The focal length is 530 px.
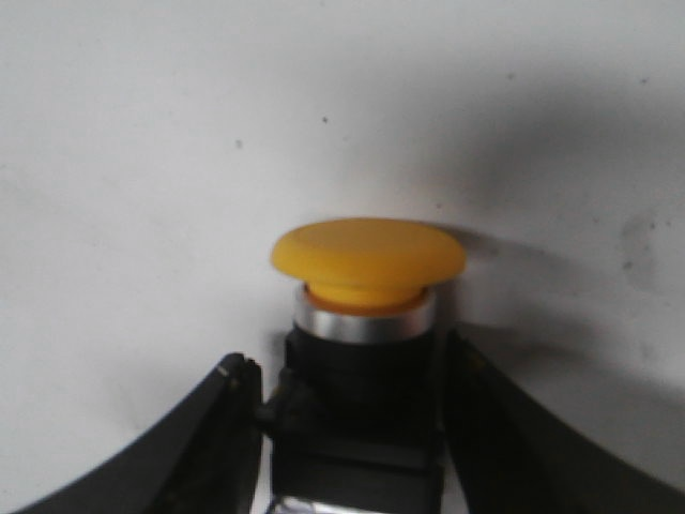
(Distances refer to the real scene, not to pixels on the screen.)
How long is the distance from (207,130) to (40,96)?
0.048m

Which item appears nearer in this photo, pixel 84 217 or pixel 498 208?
pixel 498 208

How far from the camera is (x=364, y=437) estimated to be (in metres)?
0.097

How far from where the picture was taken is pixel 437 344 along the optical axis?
127 millimetres

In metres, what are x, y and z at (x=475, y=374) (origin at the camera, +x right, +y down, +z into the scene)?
(0.025, 0.024, 0.098)

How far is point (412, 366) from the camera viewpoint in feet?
0.328

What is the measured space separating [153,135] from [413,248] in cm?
7.6

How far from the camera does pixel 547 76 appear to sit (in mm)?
113

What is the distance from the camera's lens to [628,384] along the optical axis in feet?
0.394

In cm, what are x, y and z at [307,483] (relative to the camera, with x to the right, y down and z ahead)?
(-0.6, 4.4, 9.8)

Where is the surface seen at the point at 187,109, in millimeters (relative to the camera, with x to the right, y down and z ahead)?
(-38, -34, 132)

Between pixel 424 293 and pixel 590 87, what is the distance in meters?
0.056

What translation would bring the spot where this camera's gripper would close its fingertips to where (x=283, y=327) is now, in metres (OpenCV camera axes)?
(-0.017, -0.011, 0.019)

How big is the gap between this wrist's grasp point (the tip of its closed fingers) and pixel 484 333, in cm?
3.4

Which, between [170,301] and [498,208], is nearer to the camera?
[498,208]

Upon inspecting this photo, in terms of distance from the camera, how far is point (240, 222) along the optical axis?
0.133 metres

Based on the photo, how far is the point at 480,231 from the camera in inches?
4.78

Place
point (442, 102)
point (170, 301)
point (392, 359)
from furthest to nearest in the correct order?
point (170, 301), point (442, 102), point (392, 359)

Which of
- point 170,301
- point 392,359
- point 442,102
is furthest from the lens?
point 170,301

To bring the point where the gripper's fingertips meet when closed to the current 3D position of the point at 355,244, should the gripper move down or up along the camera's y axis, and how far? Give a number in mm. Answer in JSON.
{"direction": "up", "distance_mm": 32}

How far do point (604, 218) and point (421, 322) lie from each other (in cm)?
4.9

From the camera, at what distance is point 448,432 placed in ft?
0.369

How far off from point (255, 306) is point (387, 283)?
5.2 cm

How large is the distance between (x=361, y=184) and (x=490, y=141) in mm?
31

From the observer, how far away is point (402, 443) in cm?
9.6

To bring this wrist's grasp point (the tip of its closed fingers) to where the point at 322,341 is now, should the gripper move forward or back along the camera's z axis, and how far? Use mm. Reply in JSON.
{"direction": "back", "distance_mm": 17}
